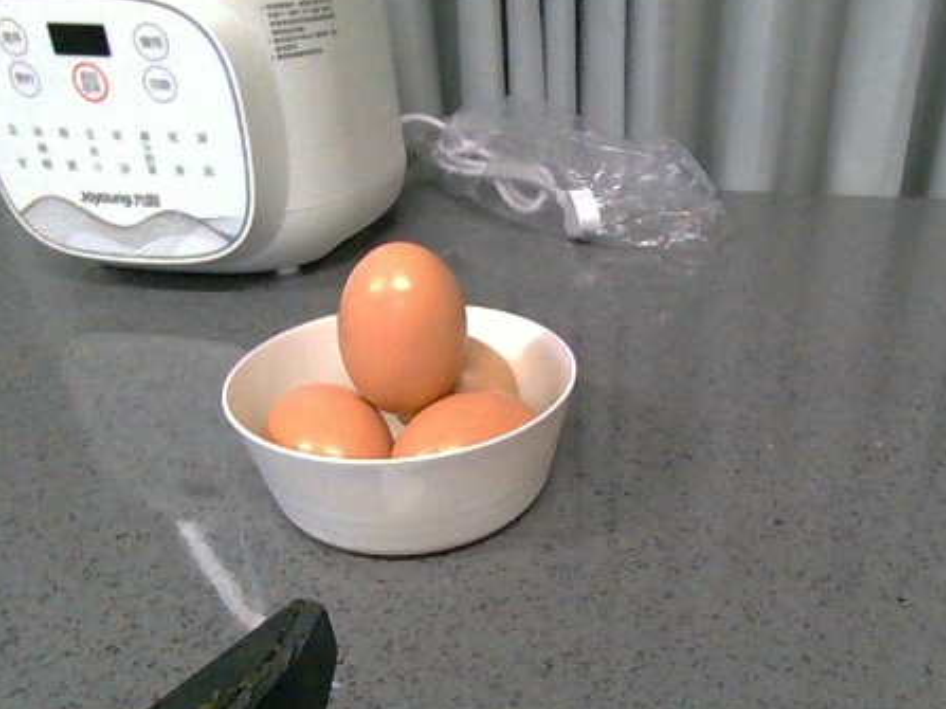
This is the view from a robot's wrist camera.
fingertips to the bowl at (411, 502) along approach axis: 13.4 cm
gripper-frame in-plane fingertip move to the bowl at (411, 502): left by 6.3 cm and down by 7.5 cm
